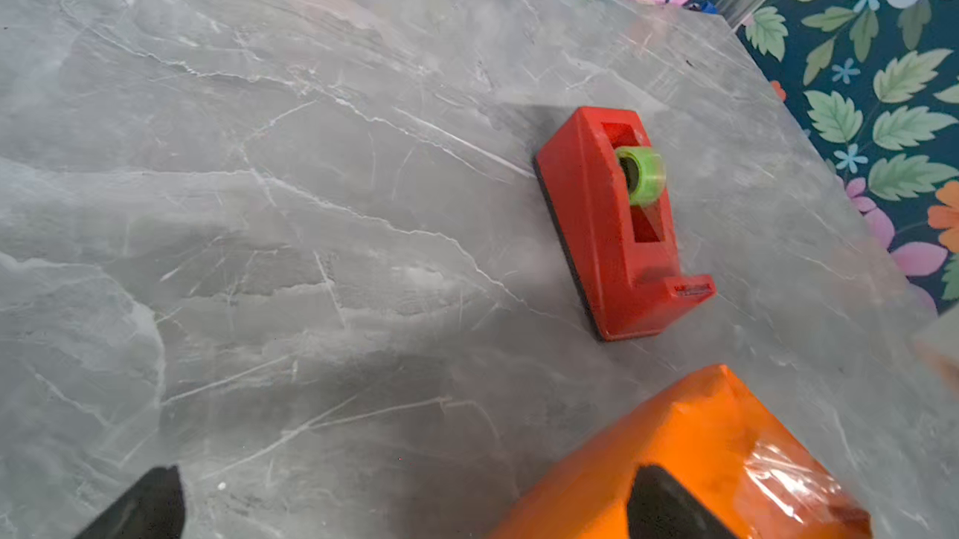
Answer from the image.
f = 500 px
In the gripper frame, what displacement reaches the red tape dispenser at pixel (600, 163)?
Right 13.2 centimeters, down 4.8 centimeters, forward 26.9 centimeters
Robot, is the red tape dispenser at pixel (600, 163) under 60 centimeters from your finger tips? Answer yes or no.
Yes
